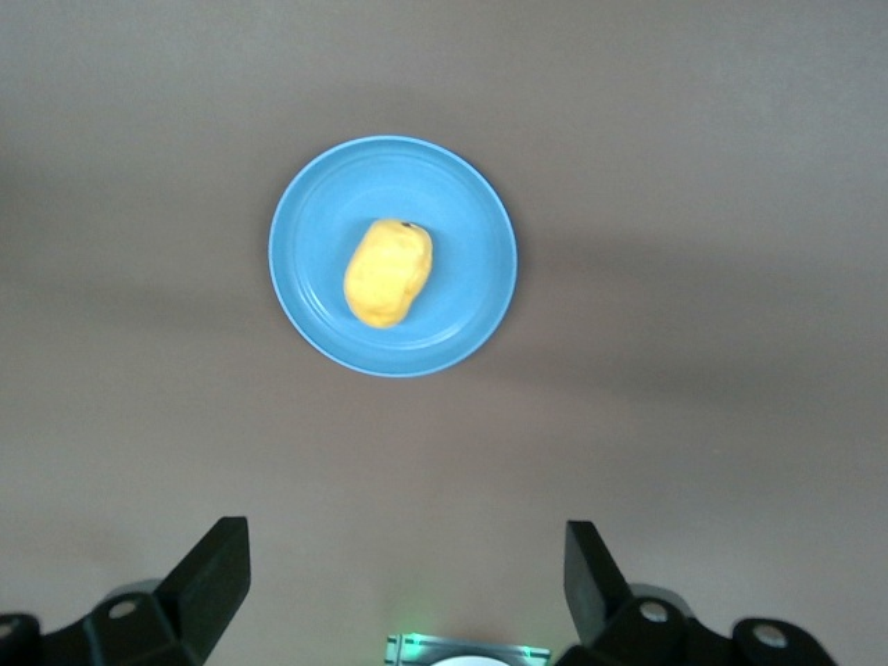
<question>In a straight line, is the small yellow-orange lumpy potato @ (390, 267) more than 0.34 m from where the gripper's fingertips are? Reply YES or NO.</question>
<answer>NO</answer>
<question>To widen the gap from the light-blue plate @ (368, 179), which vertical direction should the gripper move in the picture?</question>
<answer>down</answer>
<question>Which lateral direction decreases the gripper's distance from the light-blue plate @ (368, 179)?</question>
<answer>left</answer>
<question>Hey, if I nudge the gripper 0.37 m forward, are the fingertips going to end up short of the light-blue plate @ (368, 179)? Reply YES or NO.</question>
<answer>NO</answer>
